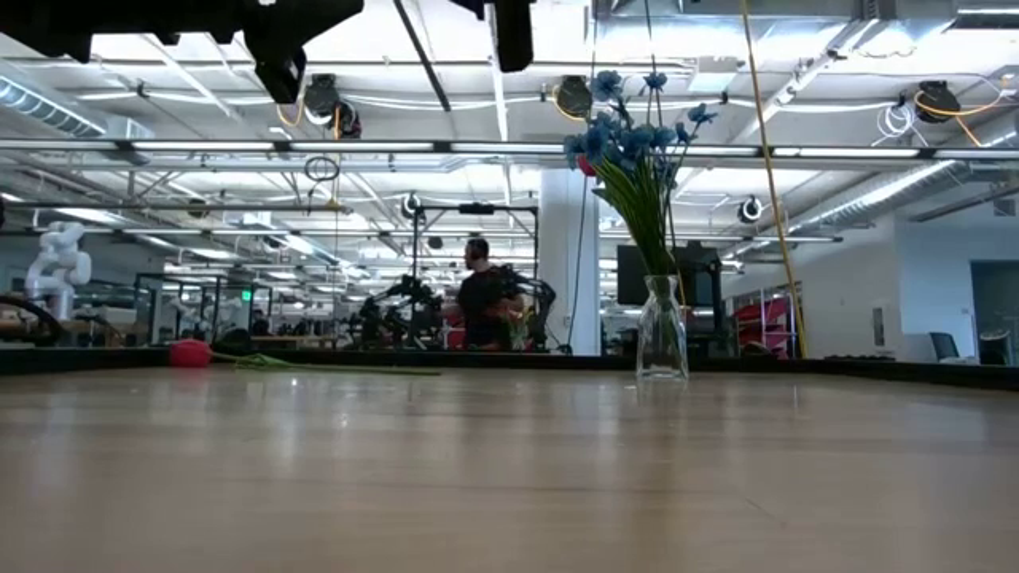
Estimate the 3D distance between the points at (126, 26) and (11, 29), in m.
0.088
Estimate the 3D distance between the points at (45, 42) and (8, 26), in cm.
2.2
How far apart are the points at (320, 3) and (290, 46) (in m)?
0.038
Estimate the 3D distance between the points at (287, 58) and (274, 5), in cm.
3.7
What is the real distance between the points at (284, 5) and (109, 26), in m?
0.121
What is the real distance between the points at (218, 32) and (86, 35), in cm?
10.2
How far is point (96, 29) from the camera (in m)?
0.374
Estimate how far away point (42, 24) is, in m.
0.352
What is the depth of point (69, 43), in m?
0.366
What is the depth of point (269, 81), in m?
0.414
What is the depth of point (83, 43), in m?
0.378
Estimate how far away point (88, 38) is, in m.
0.381
